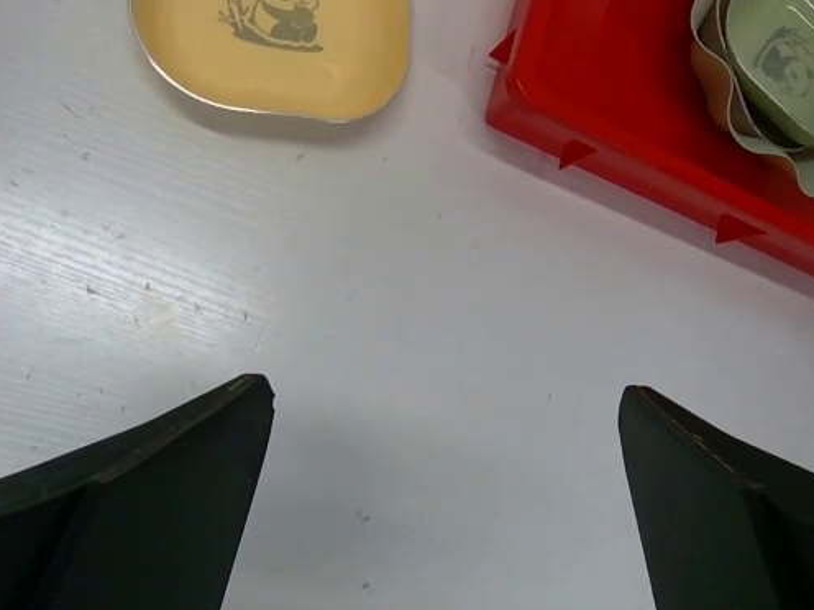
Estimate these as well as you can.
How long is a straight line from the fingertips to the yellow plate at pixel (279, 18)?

30.5 cm

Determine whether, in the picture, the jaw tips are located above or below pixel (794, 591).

above

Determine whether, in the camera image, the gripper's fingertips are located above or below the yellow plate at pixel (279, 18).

below

